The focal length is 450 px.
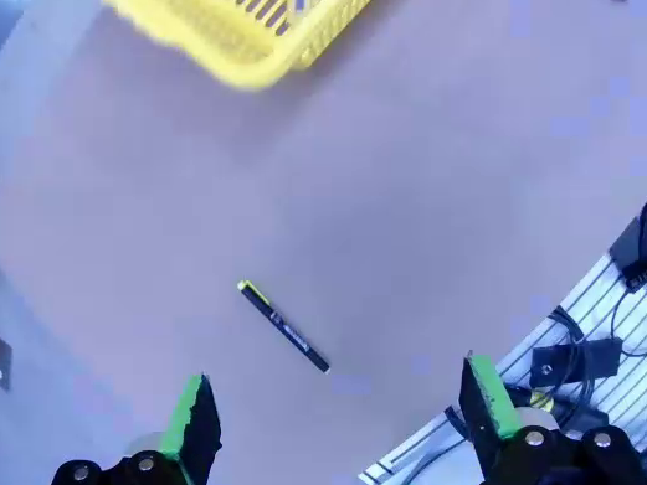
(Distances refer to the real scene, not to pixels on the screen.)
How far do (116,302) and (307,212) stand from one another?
25.6 cm

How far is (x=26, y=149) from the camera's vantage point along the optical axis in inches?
18.61

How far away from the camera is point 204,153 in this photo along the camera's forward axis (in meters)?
0.445

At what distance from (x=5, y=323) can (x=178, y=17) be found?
6.301 feet

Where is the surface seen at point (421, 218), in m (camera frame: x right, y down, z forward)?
(0.096, -0.023, 0.432)

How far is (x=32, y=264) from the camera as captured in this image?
1.652 ft

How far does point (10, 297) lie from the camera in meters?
1.555

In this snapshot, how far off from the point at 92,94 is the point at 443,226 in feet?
1.347

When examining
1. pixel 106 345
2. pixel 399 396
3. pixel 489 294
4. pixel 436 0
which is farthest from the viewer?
pixel 106 345

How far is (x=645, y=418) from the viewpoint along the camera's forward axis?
0.587 meters

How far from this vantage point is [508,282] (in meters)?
0.434

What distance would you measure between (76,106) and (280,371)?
387 millimetres

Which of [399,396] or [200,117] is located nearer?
[200,117]

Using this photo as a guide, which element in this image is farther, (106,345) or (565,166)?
(106,345)

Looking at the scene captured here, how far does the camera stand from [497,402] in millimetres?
111

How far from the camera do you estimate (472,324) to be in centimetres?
44.6

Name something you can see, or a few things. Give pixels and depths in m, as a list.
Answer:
- pen (283, 326): 0.464 m

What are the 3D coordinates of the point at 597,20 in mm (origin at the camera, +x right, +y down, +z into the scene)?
(288, -230, 367)
